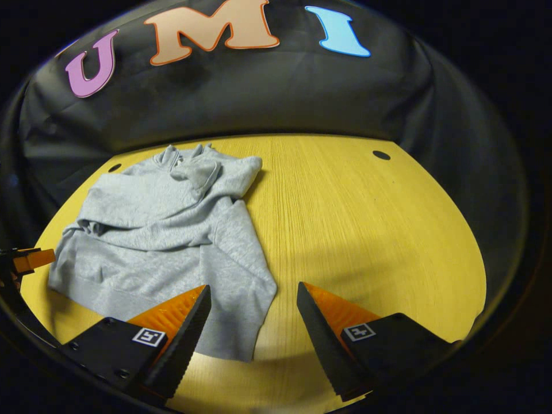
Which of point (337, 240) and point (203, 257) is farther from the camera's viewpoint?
point (337, 240)

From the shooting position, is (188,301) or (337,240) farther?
(337,240)

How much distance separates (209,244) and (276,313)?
0.136m

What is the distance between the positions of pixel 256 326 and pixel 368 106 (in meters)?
0.693

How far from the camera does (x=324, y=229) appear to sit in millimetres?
269

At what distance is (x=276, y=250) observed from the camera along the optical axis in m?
0.240

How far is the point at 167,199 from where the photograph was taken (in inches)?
11.68

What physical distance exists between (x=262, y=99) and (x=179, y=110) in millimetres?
260

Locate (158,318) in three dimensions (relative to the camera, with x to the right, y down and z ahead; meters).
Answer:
(-0.068, 0.078, 0.076)

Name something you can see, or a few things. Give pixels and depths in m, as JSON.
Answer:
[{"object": "table", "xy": [370, 230], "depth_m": 0.263}, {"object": "sweatshirt", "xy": [164, 230], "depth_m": 0.233}]

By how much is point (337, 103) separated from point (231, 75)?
32.8cm

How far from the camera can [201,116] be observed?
47.5cm

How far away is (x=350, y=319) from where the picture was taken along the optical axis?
0.274 ft

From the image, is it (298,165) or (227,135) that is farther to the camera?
(227,135)

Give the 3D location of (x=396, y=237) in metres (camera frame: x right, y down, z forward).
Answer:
(0.198, 0.052, 0.250)

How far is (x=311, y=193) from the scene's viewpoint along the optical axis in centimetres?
33.4

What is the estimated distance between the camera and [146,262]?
199 millimetres

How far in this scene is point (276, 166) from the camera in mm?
411
